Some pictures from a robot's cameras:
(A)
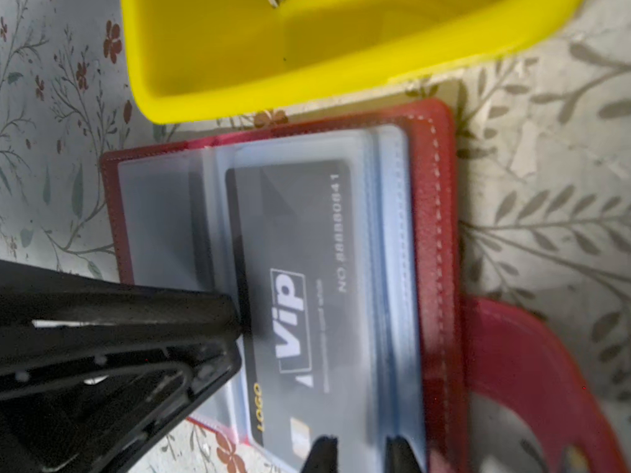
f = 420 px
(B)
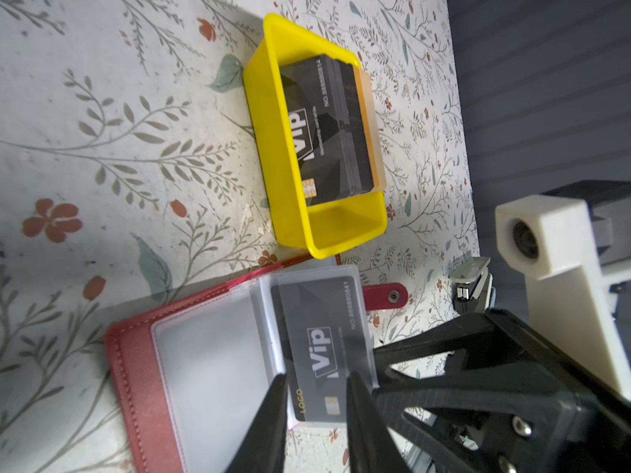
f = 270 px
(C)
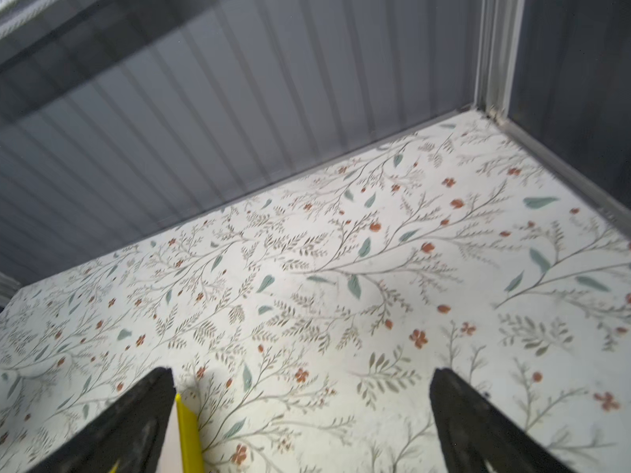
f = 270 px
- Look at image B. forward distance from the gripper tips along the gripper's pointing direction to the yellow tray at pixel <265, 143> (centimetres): 11.2
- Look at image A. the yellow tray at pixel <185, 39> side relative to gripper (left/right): left
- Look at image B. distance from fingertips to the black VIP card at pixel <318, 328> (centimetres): 5.9
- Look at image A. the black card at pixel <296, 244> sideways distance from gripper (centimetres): left by 1.6
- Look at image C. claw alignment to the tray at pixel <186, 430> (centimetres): left by 11.5; down by 20.2
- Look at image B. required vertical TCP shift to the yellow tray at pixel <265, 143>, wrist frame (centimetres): up by 6.2
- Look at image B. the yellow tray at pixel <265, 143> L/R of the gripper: left
